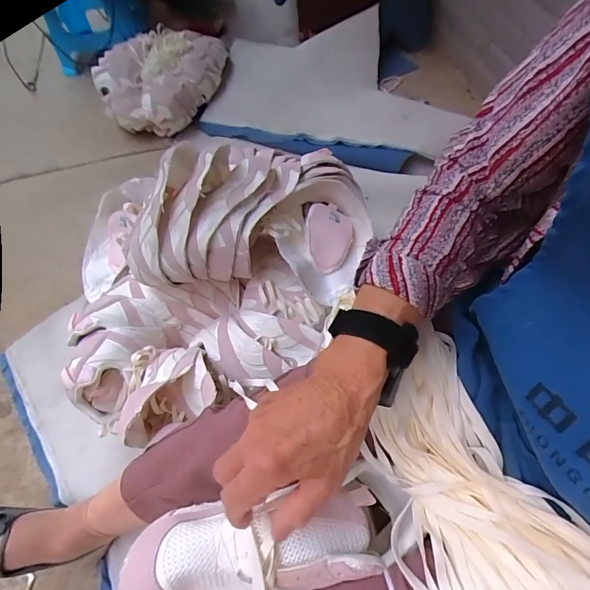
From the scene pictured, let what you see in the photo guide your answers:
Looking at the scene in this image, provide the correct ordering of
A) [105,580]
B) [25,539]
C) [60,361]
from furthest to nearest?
1. [60,361]
2. [105,580]
3. [25,539]

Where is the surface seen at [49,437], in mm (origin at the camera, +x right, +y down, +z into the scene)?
(-447, 258, 712)

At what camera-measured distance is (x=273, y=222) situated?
0.646 m

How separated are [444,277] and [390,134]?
39.47 inches

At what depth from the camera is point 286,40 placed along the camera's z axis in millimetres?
1533

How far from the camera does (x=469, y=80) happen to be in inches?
49.97

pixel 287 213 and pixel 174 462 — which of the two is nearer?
pixel 174 462

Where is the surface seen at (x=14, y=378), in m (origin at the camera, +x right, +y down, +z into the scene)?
(-0.566, 0.168, 0.789)

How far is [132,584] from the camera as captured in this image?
29.4 centimetres

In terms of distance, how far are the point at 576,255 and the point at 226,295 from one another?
23.15 inches

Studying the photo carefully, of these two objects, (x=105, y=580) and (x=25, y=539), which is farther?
(x=105, y=580)

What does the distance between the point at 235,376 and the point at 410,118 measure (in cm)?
92.4

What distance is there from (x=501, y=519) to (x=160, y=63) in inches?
50.88

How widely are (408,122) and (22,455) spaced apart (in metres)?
1.220

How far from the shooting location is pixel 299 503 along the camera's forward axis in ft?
0.879

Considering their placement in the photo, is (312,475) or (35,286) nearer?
(312,475)

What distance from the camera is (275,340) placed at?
0.621 m

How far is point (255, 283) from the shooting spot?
2.253 feet

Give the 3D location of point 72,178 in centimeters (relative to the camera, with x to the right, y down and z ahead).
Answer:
(-68.0, -35.4, 119.3)

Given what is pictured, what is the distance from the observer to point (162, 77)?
1.120 m

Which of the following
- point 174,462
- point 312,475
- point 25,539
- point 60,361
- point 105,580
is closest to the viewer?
point 312,475

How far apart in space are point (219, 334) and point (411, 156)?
0.701m

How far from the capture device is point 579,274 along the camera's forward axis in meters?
0.226
